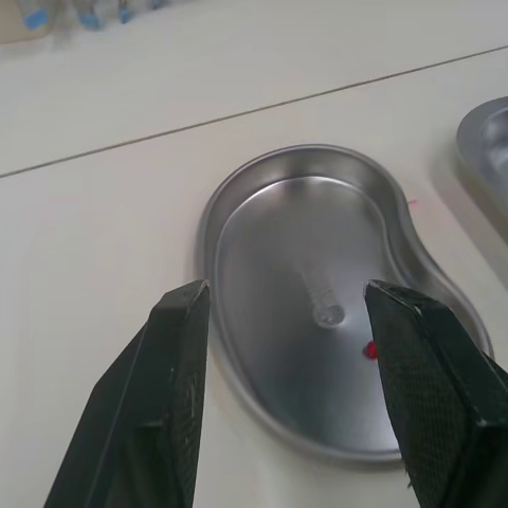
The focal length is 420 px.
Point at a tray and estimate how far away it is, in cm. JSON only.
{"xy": [308, 222], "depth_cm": 23.5}
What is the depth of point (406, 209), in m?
0.215
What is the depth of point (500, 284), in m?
0.203
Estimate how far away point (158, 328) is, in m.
0.072
